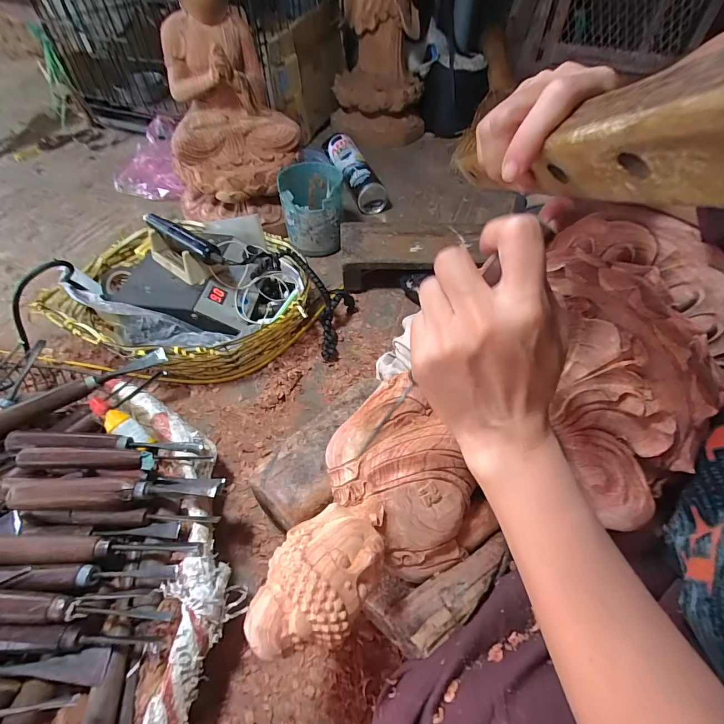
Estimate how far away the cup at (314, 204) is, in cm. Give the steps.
Edges: (310, 161), (310, 257)
Real size ≈ 17.2 cm
Size in the image = 257 - 161 = 96 px
Focal length ≈ 380 px
Distance from the camera = focal length × real size / size in the image = 380 × 17.2 / 96 = 68.1 cm
